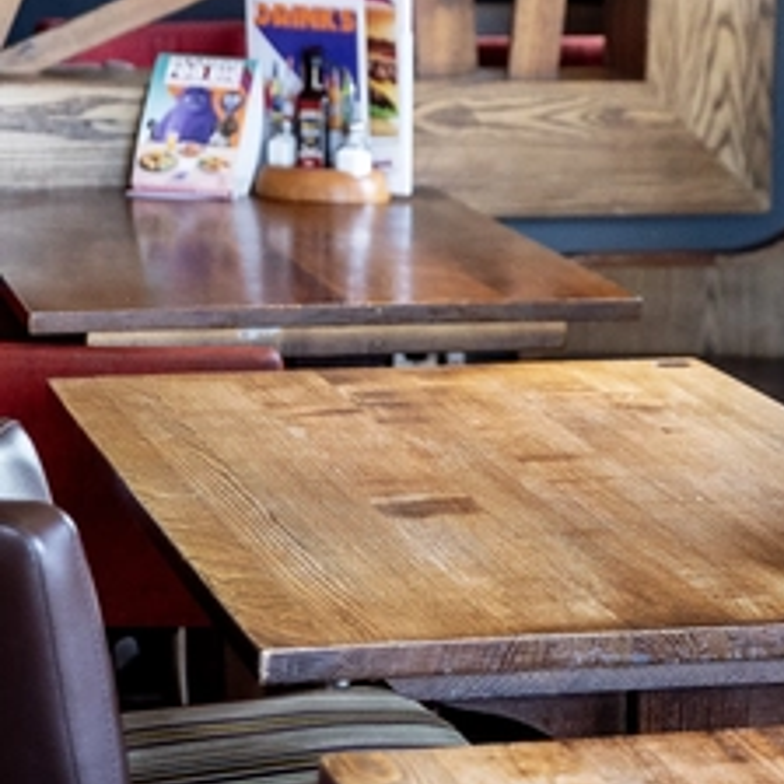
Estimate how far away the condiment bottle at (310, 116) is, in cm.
464.8
